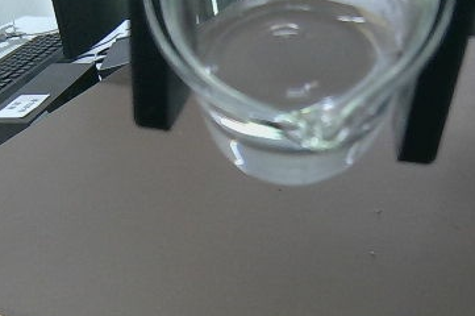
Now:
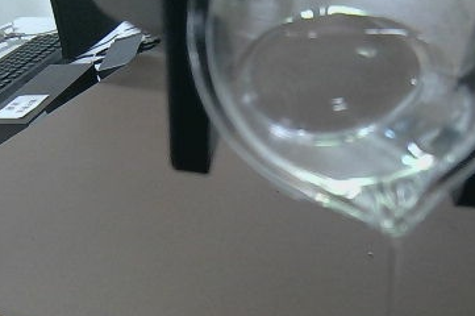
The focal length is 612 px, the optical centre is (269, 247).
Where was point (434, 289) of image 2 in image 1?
[437, 288]
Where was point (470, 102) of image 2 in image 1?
moved
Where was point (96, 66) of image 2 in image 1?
[97, 65]
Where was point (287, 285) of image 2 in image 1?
[289, 284]
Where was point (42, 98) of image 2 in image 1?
[43, 97]
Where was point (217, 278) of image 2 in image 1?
[219, 277]
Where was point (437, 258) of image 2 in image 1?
[439, 257]
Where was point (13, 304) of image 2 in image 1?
[15, 304]
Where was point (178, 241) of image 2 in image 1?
[180, 241]
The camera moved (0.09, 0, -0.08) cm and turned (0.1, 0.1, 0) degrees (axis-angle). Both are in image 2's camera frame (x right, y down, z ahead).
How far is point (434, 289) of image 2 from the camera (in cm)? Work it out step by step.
Match in image 1: (437, 288)
Lens distortion: small
With the camera's turn undone = (437, 288) rotated by (-0.1, -0.1, 0) degrees = (436, 289)
Shift in x = 436 - 434 = 2 px, too small to triangulate
Depth by eye ~ 42.9 cm
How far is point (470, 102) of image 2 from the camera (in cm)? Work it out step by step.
Match in image 1: it moved, so can't triangulate
Depth by eye ~ 12.3 cm
